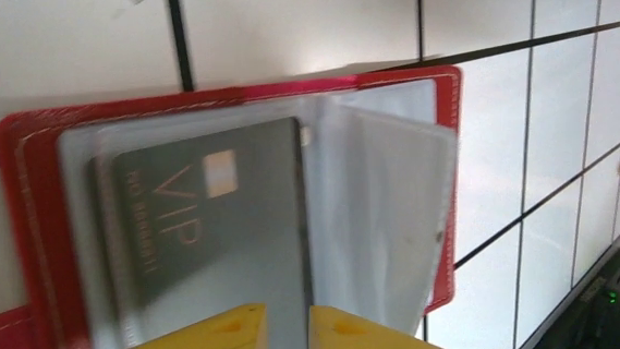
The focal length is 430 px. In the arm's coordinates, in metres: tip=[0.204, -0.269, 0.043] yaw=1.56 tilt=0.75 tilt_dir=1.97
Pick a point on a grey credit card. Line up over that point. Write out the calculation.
Grey credit card: at (209, 232)
Spot straight below the gripper: (220, 282)
Gap right in the image ≈ -0.002 m
Gap up in the image ≈ 0.014 m
Image right, in the arm's axes = (cos(yaw), sin(yaw)) = (cos(1.56), sin(1.56)) = (0.011, 1.000)
Image up, in the arm's axes = (-sin(yaw), cos(yaw)) = (-1.000, 0.011)
Move = gap right * image right + gap up * image up = -0.002 * (0.011, 1.000) + 0.014 * (-1.000, 0.011) = (-0.014, -0.002) m
Target = tip + move = (0.204, -0.269) + (-0.014, -0.002) = (0.190, -0.271) m
Length of the move = sqrt((-0.014)^2 + (-0.002)^2) = 0.014 m
Lined up to begin with (within 0.02 m)? 0.014 < 0.02, so yes
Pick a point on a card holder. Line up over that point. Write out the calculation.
Card holder: at (28, 188)
Spot straight below the gripper: (220, 282)
Gap right in the image ≈ -0.040 m
Gap up in the image ≈ 0.031 m
Image right, in the arm's axes = (cos(yaw), sin(yaw)) = (cos(1.56), sin(1.56)) = (0.011, 1.000)
Image up, in the arm's axes = (-sin(yaw), cos(yaw)) = (-1.000, 0.011)
Move = gap right * image right + gap up * image up = -0.040 * (0.011, 1.000) + 0.031 * (-1.000, 0.011) = (-0.031, -0.040) m
Target = tip + move = (0.204, -0.269) + (-0.031, -0.040) = (0.173, -0.309) m
Length of the move = sqrt((-0.031)^2 + (-0.040)^2) = 0.051 m
Lined up to begin with (within 0.02 m)? 0.051 >= 0.02, so no
